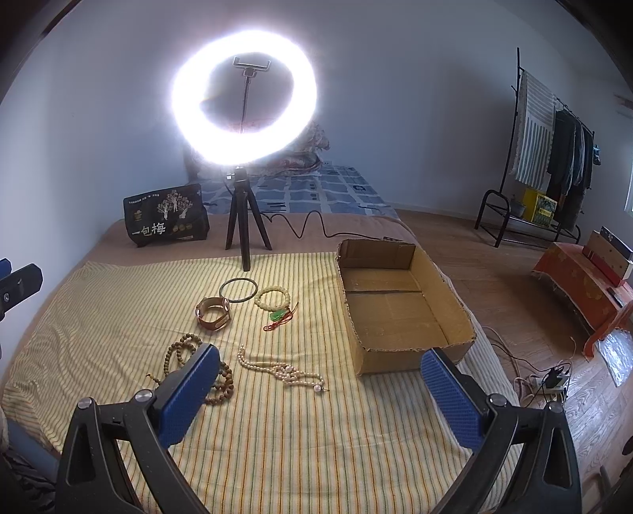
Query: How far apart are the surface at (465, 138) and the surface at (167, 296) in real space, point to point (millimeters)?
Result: 2160 millimeters
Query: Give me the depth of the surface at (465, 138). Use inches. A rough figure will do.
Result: 58 inches
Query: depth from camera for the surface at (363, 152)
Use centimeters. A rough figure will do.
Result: 160 centimeters
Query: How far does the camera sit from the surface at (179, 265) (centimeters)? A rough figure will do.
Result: 46 centimeters
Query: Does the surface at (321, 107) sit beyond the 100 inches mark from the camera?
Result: No
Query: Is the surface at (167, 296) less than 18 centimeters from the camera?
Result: No
